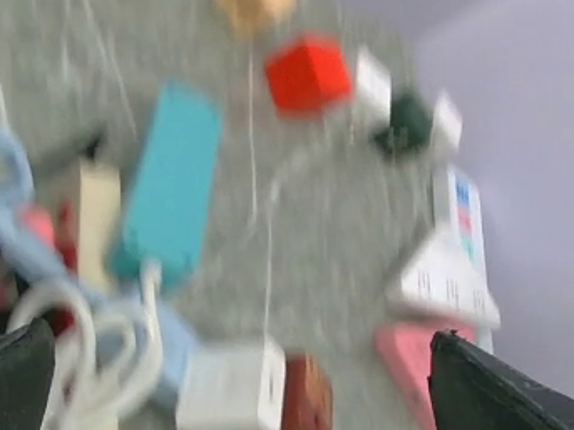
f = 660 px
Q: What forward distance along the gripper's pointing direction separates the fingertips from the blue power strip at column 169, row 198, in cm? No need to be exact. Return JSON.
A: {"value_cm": 22}
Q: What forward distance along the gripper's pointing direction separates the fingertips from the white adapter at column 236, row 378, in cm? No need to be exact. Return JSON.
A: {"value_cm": 12}
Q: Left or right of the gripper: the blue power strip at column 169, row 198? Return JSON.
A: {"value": "left"}
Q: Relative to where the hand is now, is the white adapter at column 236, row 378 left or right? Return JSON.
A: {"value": "left"}
